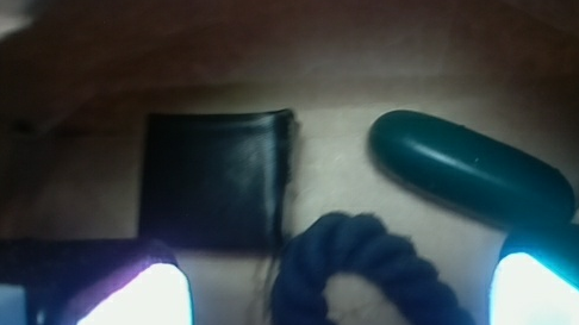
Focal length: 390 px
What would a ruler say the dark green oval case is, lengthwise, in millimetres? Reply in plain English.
Best guess, 72 mm.
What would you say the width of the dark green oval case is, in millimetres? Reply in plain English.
Roughly 27 mm.
